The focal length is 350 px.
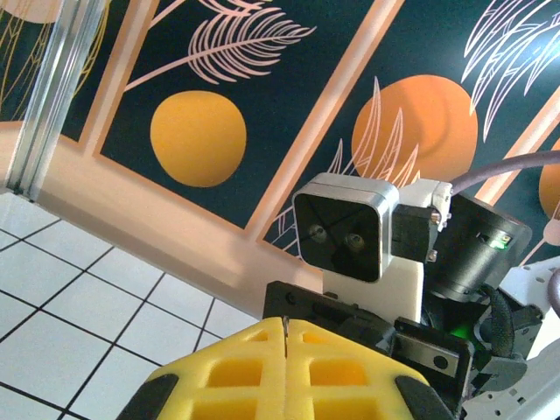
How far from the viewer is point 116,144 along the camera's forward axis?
2.108ft

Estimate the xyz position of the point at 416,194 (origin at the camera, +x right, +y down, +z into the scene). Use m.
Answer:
(0.060, -0.007, 0.149)

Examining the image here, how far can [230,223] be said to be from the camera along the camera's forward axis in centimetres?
68.5

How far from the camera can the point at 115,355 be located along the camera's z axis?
425 mm

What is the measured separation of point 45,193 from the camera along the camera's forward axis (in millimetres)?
674

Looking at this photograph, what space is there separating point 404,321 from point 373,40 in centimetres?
54.5

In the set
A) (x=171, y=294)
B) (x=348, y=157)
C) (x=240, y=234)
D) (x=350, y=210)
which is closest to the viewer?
(x=350, y=210)

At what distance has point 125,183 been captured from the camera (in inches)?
26.11

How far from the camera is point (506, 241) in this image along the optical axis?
7.96 inches

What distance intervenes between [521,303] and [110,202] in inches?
26.19

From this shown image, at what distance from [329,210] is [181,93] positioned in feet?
1.778

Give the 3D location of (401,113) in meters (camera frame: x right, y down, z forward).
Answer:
(0.218, -0.175, 0.613)

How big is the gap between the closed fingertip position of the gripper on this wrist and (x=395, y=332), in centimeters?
8.2

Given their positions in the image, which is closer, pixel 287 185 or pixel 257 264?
pixel 287 185

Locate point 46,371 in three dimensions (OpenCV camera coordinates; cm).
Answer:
(-24.7, 17.0, 36.6)

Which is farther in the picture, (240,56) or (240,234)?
(240,234)

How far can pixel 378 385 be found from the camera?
61mm

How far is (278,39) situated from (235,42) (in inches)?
2.87

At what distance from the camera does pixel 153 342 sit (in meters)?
0.472

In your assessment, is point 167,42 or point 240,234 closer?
point 167,42

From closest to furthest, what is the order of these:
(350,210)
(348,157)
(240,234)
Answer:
(350,210), (348,157), (240,234)

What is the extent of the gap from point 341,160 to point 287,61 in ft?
0.651

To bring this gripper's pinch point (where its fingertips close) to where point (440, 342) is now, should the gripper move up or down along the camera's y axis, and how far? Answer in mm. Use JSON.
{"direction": "down", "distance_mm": 24}

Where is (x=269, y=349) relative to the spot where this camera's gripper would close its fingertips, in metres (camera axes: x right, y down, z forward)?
(-0.003, -0.005, -0.020)

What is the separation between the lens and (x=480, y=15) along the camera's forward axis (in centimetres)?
56.0

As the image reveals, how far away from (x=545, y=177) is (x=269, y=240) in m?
0.536

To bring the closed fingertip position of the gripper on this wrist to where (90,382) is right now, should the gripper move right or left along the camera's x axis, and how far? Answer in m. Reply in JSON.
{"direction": "left", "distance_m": 0.209}
